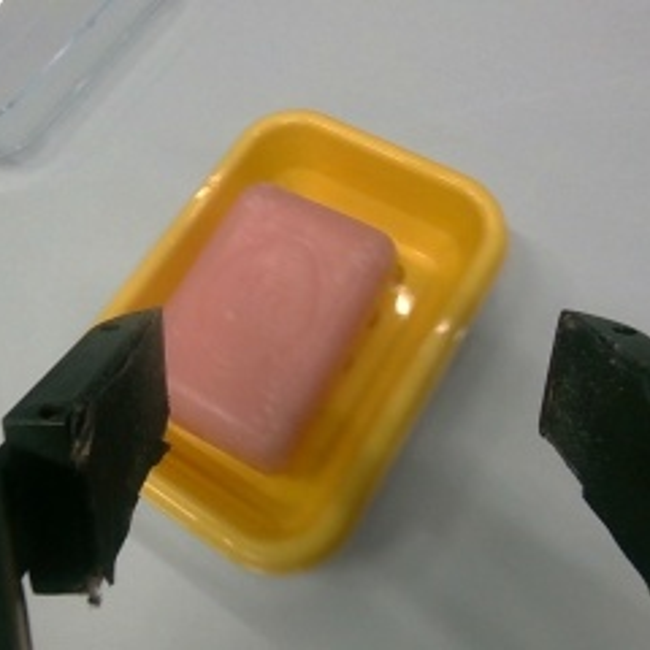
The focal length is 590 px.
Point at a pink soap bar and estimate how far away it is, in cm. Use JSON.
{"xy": [266, 310], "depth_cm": 16.3}
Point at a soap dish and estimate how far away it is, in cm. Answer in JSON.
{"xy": [274, 518], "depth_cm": 16.6}
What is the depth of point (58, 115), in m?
0.253
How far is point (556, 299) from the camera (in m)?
0.201
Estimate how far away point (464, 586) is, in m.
0.171
